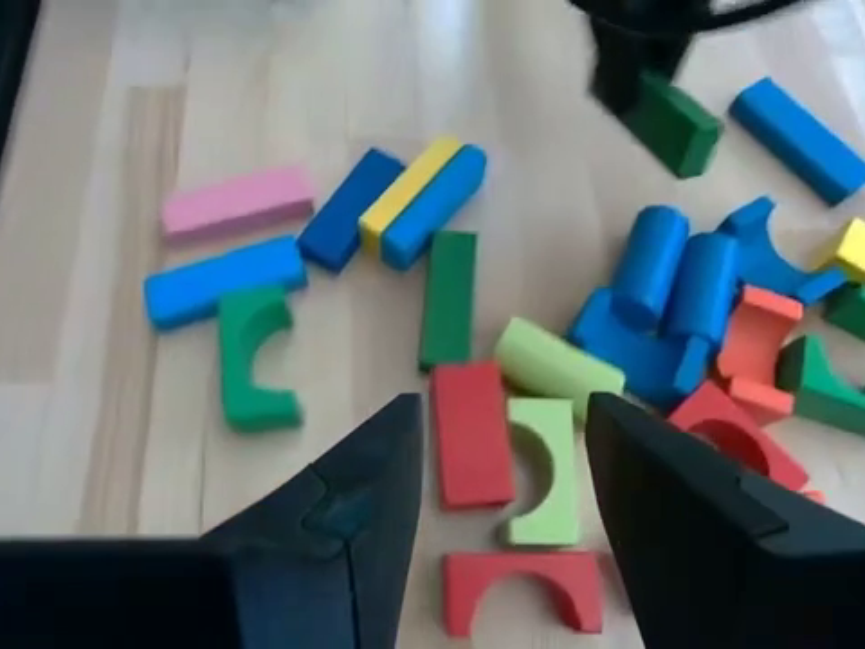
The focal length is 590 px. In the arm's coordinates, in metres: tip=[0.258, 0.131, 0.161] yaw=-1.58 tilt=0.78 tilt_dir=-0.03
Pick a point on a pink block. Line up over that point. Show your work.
Pink block: at (267, 197)
Where the gripper would land: (476, 509)
Error right in the picture ≈ -0.107 m
Error up in the picture ≈ 0.159 m
Picture right, in the arm's axes = (cos(yaw), sin(yaw)) = (cos(-1.58), sin(-1.58)) = (-0.009, -1.000)
Picture up, in the arm's axes = (-sin(yaw), cos(yaw)) = (1.000, -0.009)
Move = error right * picture right + error up * picture up = -0.107 * (-0.009, -1.000) + 0.159 * (1.000, -0.009) = (0.160, 0.106) m
New position = tip + move = (0.258, 0.131) + (0.160, 0.106) = (0.418, 0.237) m
Distance to move = sqrt(0.160^2 + 0.106^2) = 0.192 m
Lined up to begin with (within 0.02 m)? 0.192 >= 0.02, so no
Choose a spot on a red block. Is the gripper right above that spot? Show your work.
Red block: at (476, 458)
Where the gripper would land: (476, 509)
Error right in the picture ≈ 0.000 m
Error up in the picture ≈ 0.020 m
Picture right, in the arm's axes = (cos(yaw), sin(yaw)) = (cos(-1.58), sin(-1.58)) = (-0.009, -1.000)
Picture up, in the arm's axes = (-sin(yaw), cos(yaw)) = (1.000, -0.009)
Move = error right * picture right + error up * picture up = 0.000 * (-0.009, -1.000) + 0.020 * (1.000, -0.009) = (0.020, 0.000) m
New position = tip + move = (0.258, 0.131) + (0.020, 0.000) = (0.278, 0.131) m
Distance to move = sqrt(0.020^2 + 0.000^2) = 0.02000 m
Lined up (within 0.02 m)? 0.02000 >= 0.02, so no
